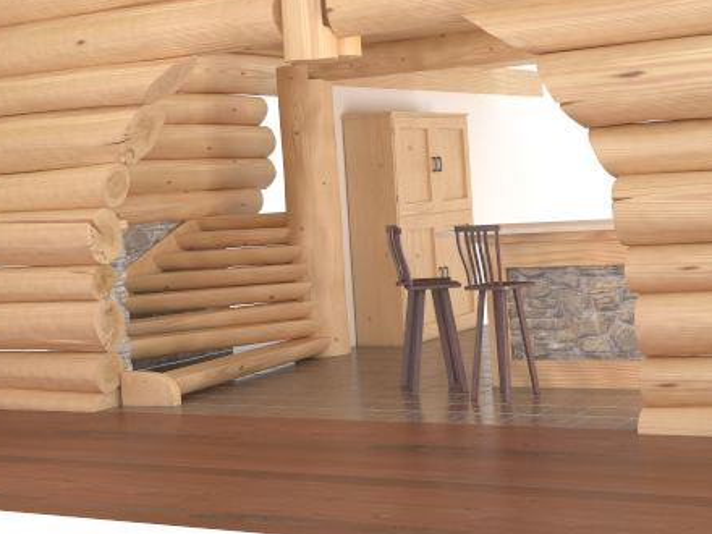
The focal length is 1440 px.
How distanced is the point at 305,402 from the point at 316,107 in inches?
154

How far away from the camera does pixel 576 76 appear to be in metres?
9.21

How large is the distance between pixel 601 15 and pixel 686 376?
2.34 m

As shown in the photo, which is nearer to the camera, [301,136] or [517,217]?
[301,136]

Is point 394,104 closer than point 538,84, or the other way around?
point 394,104

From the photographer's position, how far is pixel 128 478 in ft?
28.5

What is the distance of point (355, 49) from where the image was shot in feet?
34.8

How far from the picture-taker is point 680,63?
889cm

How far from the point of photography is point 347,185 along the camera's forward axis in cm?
1501

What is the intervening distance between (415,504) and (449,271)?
834 centimetres

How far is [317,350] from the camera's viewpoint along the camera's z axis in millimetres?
14066

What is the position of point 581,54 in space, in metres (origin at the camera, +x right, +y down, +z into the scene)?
(1.46, -1.38, 9.30)

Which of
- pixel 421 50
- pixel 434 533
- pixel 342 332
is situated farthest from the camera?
pixel 342 332

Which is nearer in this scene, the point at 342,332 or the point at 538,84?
the point at 342,332

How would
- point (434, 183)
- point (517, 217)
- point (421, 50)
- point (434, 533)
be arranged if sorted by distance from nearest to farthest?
point (434, 533) → point (421, 50) → point (434, 183) → point (517, 217)

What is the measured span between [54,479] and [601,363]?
14.6ft

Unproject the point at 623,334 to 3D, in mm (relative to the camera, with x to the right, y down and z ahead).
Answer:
(2034, 507, 11061)

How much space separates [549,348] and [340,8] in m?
3.22

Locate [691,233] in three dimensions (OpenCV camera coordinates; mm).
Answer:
(2087, -210, 9033)

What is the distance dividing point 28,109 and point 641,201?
5303 millimetres

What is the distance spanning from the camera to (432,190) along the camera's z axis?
50.5ft

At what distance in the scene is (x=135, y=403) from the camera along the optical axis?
1165 cm

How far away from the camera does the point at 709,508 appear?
710cm
